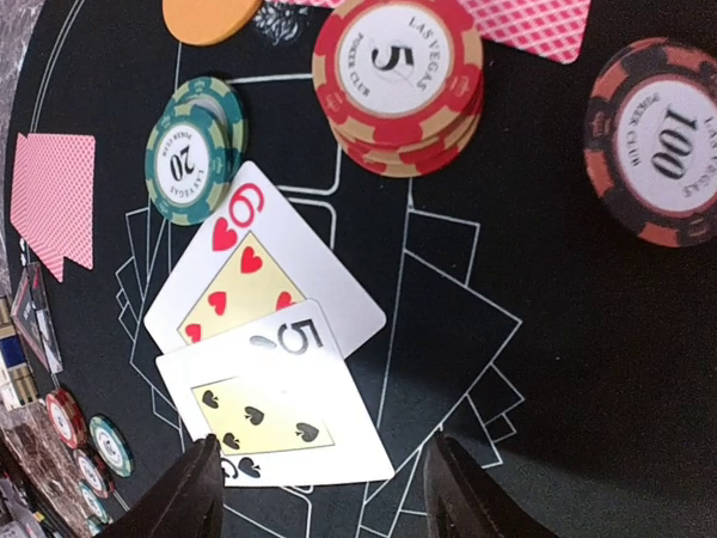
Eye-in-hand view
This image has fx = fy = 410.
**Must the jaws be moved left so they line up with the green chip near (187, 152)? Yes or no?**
Yes

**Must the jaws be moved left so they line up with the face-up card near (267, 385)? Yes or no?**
Yes

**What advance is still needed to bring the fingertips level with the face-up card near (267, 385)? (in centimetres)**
3.7 cm more.

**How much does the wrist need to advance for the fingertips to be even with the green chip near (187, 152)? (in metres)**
Still 0.064 m.

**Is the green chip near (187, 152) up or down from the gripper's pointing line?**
Move the gripper up.

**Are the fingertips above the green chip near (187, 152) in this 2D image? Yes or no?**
No.

